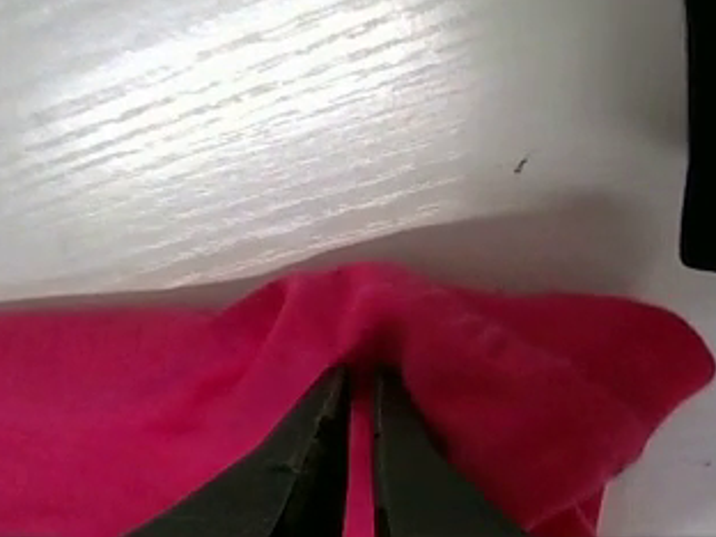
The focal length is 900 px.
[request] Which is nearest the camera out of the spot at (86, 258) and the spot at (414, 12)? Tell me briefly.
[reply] The spot at (414, 12), it seems.
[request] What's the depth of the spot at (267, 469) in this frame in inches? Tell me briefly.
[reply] 4.0 inches.
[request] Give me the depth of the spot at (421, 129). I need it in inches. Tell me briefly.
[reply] Roughly 5.6 inches from the viewpoint.
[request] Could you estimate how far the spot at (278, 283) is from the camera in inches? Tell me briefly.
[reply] Its depth is about 6.2 inches.
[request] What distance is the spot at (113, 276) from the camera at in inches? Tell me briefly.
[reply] Somewhere near 6.7 inches.
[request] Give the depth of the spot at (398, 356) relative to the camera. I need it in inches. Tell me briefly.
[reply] Approximately 5.8 inches.
